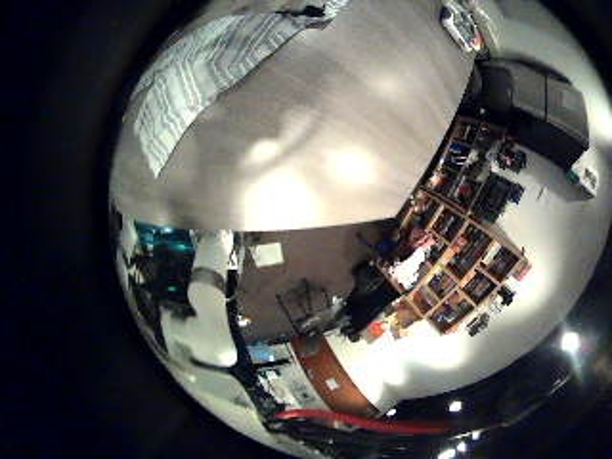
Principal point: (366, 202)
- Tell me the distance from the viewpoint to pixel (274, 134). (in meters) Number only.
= 0.201
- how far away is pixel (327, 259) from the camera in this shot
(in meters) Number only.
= 1.648
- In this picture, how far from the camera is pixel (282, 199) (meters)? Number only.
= 0.265
